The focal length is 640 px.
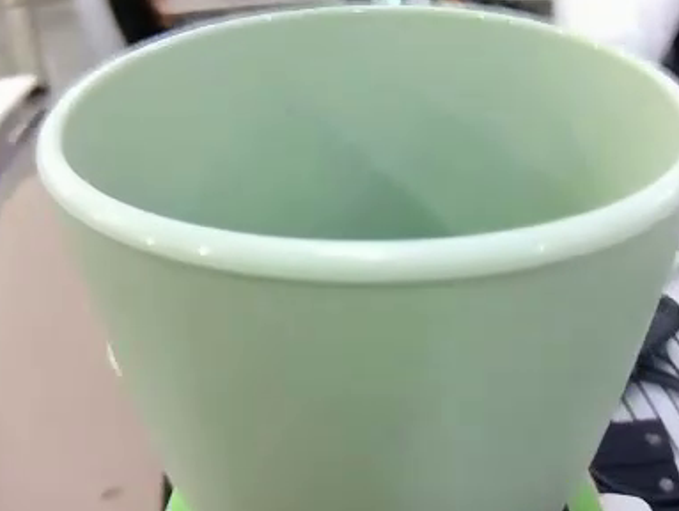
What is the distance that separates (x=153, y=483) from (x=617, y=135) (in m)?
0.449

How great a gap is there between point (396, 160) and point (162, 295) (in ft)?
0.250

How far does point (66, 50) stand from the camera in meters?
3.533

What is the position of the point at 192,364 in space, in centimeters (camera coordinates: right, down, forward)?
(-1.5, 1.1, 6.4)

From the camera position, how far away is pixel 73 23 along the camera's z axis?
134.86 inches

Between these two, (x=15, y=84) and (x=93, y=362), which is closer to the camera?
(x=93, y=362)

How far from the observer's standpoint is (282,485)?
73 millimetres

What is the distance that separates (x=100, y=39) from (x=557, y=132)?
3.892 metres

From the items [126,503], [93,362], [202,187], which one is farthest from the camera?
[93,362]

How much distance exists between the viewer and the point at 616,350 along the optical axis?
6.9 centimetres

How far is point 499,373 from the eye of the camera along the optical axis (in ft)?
0.200

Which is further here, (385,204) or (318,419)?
(385,204)

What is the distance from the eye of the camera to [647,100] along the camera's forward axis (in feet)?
0.274

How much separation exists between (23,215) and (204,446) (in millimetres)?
830

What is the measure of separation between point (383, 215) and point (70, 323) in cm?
56.0

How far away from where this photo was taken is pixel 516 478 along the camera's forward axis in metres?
0.075

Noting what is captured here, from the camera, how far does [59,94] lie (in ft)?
12.014

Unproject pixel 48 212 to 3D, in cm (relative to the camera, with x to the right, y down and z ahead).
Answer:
(-38.8, -5.6, 80.2)

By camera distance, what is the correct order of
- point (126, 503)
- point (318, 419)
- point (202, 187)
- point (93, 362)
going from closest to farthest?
point (318, 419) → point (202, 187) → point (126, 503) → point (93, 362)

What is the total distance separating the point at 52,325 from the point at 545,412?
627 millimetres

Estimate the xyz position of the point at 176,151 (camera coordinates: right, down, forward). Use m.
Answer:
(-0.027, -0.017, 0.105)

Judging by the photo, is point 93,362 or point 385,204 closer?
point 385,204

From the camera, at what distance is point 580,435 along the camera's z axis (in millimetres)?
77
